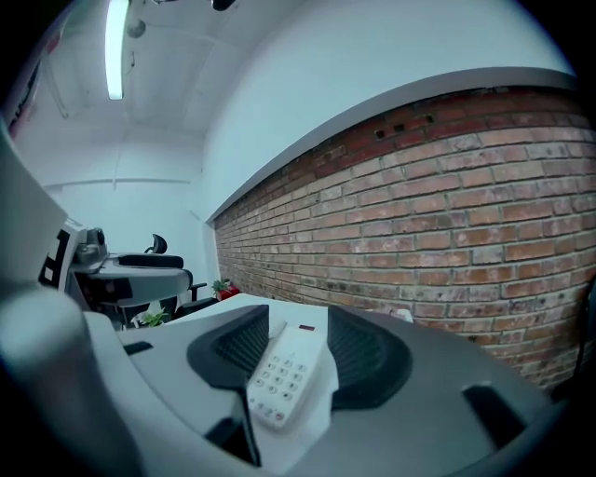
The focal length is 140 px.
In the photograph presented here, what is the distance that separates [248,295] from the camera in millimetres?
679

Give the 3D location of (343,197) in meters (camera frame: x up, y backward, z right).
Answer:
(0.162, -0.545, 0.186)

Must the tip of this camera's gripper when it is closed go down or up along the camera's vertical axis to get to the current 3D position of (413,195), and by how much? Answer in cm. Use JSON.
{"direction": "up", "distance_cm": 18.6}

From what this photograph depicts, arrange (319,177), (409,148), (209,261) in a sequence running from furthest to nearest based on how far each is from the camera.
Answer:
(209,261) → (319,177) → (409,148)

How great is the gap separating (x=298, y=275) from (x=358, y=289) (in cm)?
33.4

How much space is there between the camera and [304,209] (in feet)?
2.286

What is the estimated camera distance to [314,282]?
67.6 centimetres

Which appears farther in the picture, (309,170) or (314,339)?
(309,170)

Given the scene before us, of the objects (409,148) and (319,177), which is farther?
(319,177)

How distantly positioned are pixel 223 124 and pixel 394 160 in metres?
1.747

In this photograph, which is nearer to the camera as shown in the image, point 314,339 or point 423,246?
point 314,339

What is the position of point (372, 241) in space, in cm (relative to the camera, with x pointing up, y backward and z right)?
(-1.8, -47.6, 27.1)

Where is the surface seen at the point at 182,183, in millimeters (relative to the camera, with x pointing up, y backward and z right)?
(827, -1772, -1789)

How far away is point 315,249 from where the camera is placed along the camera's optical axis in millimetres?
661

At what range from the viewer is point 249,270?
3.914 feet

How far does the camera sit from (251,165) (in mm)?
779

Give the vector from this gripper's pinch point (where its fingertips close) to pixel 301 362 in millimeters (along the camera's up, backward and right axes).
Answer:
(-174, -97, 14)

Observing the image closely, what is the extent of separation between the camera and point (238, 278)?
4.570 feet

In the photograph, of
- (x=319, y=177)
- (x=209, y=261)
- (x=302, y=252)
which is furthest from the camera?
(x=209, y=261)

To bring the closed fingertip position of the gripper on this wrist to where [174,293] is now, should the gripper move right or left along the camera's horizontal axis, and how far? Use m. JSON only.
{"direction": "left", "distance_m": 0.110}

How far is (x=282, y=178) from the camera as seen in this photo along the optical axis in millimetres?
796

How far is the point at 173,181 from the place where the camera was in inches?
65.91

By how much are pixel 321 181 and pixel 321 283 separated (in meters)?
0.477

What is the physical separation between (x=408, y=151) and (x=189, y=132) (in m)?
3.167

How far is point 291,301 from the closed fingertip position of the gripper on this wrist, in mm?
777

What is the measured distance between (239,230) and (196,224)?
1.154 metres

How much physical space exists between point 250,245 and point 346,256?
82.1cm
